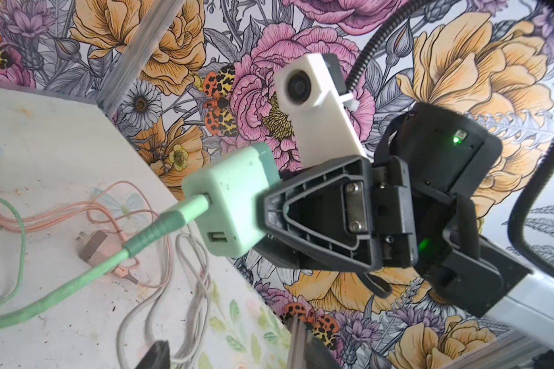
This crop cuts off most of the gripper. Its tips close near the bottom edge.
1. What 3D move, in the hand's own frame, puts the fingertips on the green cube-shaped charger plug @ column 238, row 177 (cm)? No need to be exact.
You'd move 0 cm left, 4 cm up and 5 cm forward.
